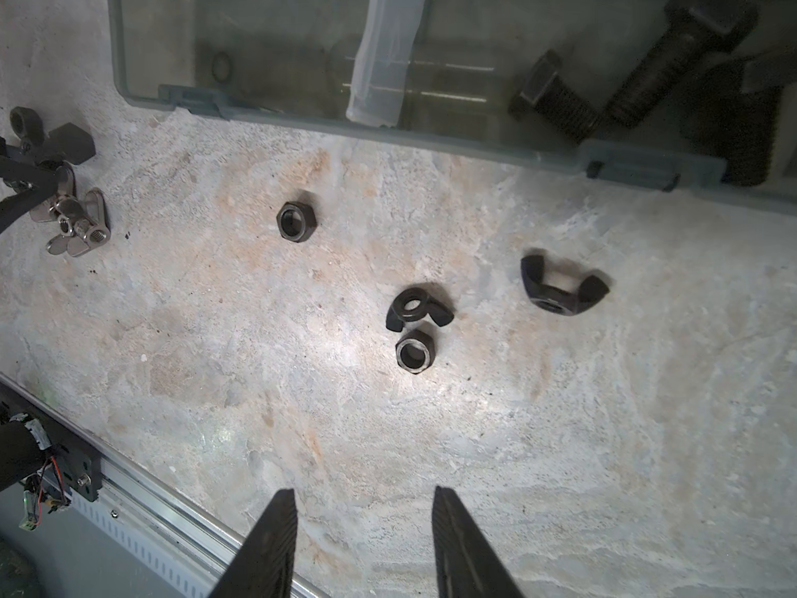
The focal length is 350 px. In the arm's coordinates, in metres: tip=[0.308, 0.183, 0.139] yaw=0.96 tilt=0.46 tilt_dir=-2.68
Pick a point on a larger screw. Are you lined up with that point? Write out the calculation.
Larger screw: pixel (711, 13)
Where the gripper would land: (444, 348)
Gap right in the image ~ 0.084 m
Gap up in the image ~ 0.131 m
Image right, in the arm's axes = (cos(yaw), sin(yaw)) = (cos(0.96), sin(0.96)) = (0.574, 0.819)
Image up, in the arm's axes = (-sin(yaw), cos(yaw)) = (-0.819, 0.574)
Move = gap right * image right + gap up * image up = 0.084 * (0.574, 0.819) + 0.131 * (-0.819, 0.574) = (-0.059, 0.144) m
New position = tip + move = (0.308, 0.183) + (-0.059, 0.144) = (0.249, 0.327) m
Length of the move = sqrt((-0.059)**2 + 0.144**2) = 0.156 m
Lined up (within 0.02 m)? 0.156 >= 0.02, so no
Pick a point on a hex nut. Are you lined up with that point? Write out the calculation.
Hex nut: pixel (295, 216)
Where the gripper would land: (444, 348)
Gap right in the image ~ -0.095 m
Gap up in the image ~ 0.069 m
Image right, in the arm's axes = (cos(yaw), sin(yaw)) = (cos(0.96), sin(0.96)) = (0.574, 0.819)
Image up, in the arm's axes = (-sin(yaw), cos(yaw)) = (-0.819, 0.574)
Move = gap right * image right + gap up * image up = -0.095 * (0.574, 0.819) + 0.069 * (-0.819, 0.574) = (-0.111, -0.038) m
New position = tip + move = (0.308, 0.183) + (-0.111, -0.038) = (0.197, 0.145) m
Length of the move = sqrt((-0.111)**2 + (-0.038)**2) = 0.117 m
Lined up (within 0.02 m)? 0.117 >= 0.02, so no
